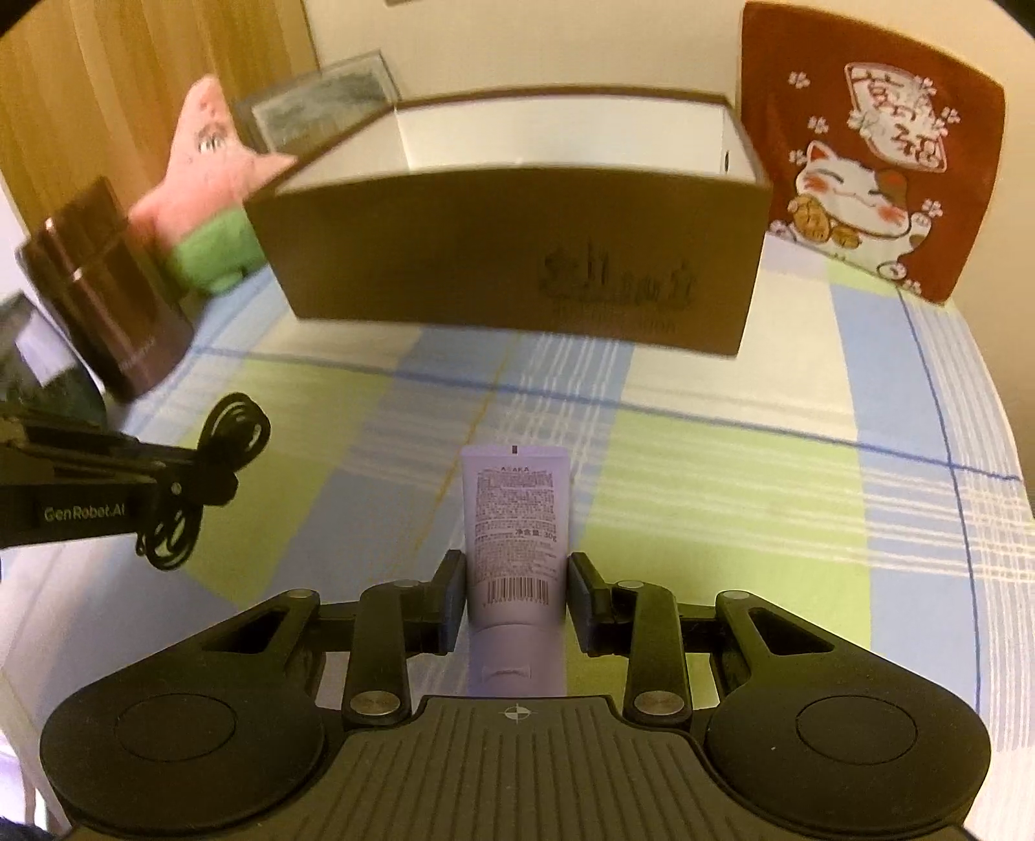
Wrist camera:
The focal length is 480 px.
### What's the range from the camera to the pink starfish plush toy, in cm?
Approximately 35.1 centimeters.

